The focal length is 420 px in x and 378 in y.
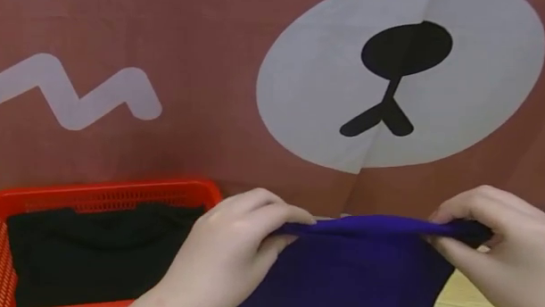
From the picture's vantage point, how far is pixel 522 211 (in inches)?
13.50

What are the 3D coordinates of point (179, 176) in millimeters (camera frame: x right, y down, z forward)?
(-141, 38, 636)

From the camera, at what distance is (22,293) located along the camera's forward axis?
609 millimetres

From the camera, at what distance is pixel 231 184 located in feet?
2.157

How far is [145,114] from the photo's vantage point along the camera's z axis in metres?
0.568

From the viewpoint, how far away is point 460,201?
372 mm

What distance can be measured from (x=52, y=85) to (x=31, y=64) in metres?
0.038

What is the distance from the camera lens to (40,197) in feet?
1.841

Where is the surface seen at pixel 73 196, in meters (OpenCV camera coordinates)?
(-0.290, 0.066, 0.578)

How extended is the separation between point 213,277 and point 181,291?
0.025 metres

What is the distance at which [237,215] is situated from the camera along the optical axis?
0.992 ft

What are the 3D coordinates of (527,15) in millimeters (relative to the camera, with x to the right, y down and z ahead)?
(260, -156, 554)

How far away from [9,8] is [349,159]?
490mm

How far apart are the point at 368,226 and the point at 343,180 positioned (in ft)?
1.021

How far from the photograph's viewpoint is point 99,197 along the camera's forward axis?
23.41 inches

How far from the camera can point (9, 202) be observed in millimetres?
542
